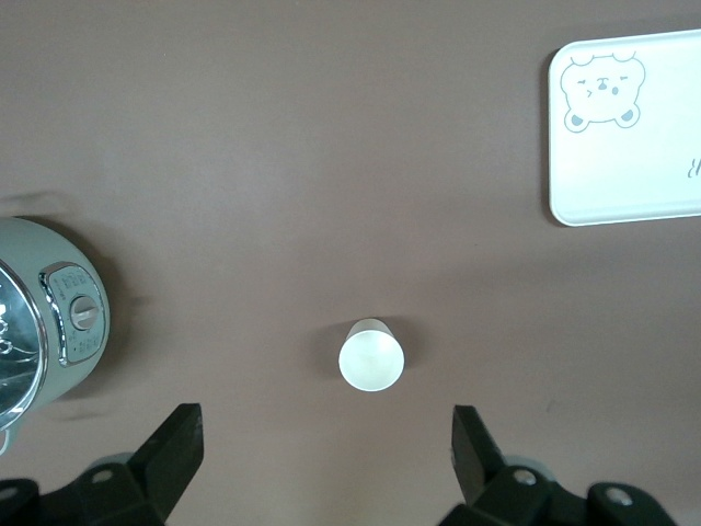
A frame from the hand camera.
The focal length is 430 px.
Please compute the straight-line distance between the spot at pixel (290, 233) and the spot at pixel (326, 246).
(A) 24 cm
(B) 2 cm
(C) 5 cm
(D) 11 cm

(C)

At what distance from the camera does the spot at pixel (490, 491) appear?
(A) 5 cm
(B) 1 cm
(C) 10 cm
(D) 2 cm

(C)

How far is the spot at pixel (278, 65) located from the spot at pixel (490, 491)?
(A) 31 cm
(B) 92 cm
(C) 54 cm

(C)

Estimate the camera's range to the spot at pixel (193, 43).
(A) 24 cm
(B) 52 cm

(B)

Could you estimate how far the spot at pixel (278, 65) is from the camera?
(A) 26 cm
(B) 52 cm
(C) 106 cm
(D) 13 cm

(B)

